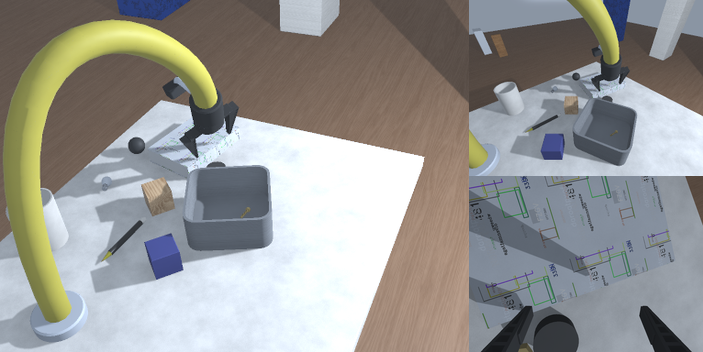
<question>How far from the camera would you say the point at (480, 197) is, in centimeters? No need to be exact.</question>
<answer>13 cm</answer>
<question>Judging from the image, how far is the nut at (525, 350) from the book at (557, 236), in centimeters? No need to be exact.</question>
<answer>12 cm</answer>
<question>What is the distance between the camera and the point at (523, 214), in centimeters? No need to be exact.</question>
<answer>13 cm</answer>
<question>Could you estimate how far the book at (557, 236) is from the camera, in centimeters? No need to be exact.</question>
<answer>14 cm</answer>
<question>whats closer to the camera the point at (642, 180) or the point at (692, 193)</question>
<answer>the point at (642, 180)</answer>
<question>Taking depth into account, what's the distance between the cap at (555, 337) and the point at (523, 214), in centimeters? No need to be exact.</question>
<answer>11 cm</answer>
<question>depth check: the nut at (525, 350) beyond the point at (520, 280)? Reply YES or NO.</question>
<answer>YES</answer>
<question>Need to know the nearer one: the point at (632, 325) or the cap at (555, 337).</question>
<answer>the cap at (555, 337)</answer>
